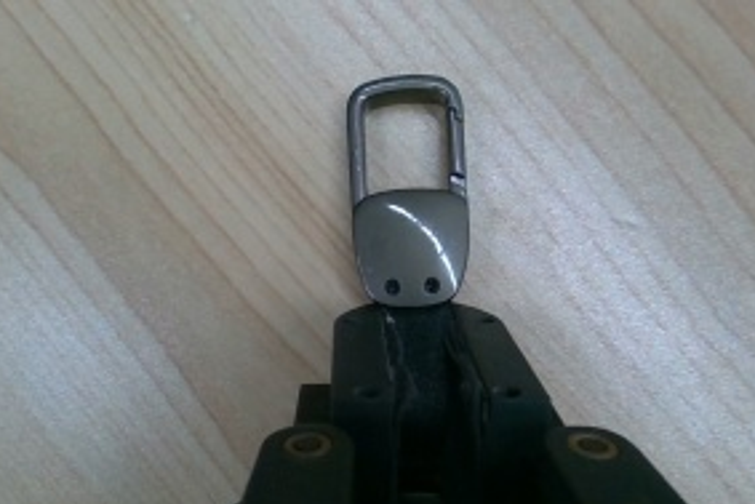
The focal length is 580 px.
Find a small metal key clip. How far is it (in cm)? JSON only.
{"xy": [409, 220], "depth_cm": 8.5}
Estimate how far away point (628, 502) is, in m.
0.06
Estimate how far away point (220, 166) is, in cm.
11.2
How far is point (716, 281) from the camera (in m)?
0.11
